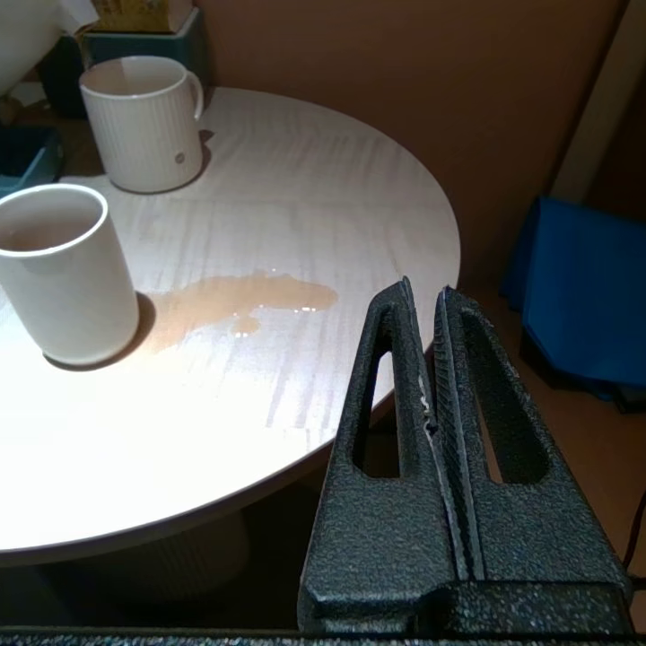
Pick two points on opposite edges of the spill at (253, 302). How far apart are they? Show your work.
Real span ≈ 13.2 cm
Edges: (156, 318), (333, 289)
Apparent span = √((333 − 156)² + (318 − 289)²) = 179 px
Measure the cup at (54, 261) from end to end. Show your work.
Real span ≈ 11.7 cm
Edges: (31, 188), (86, 364)
Apparent span = √((86 − 31)² + (364 − 188)²) = 184 px
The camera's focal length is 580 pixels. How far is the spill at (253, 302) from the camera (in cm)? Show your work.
Depth = focal length × real span ÷ apparent span = 580 × 13.2 ÷ 179 = 42.8 cm
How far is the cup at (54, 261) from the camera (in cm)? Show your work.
Depth = focal length × real span ÷ apparent span = 580 × 11.7 ÷ 184 = 36.9 cm
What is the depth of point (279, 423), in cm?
35.5
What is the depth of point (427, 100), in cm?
76.6
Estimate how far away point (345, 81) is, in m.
0.74
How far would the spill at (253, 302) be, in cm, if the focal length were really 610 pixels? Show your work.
Depth = focal length × real span ÷ apparent span = 610 × 13.2 ÷ 179 = 45.0 cm
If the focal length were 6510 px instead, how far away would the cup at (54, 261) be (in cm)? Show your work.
Depth = focal length × real span ÷ apparent span = 6510 × 11.7 ÷ 184 = 414.0 cm
